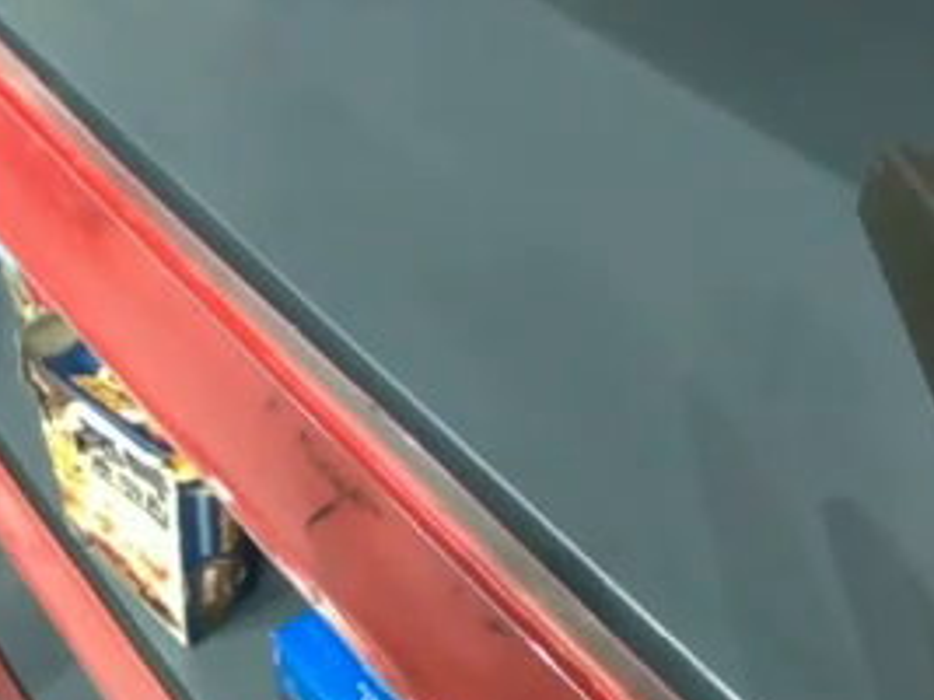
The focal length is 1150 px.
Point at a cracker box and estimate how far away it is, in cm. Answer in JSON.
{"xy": [141, 505], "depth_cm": 56.3}
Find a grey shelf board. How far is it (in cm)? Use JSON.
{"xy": [515, 134], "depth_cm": 29.7}
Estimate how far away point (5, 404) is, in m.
0.70
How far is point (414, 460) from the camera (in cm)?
23.2
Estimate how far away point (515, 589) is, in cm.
21.1
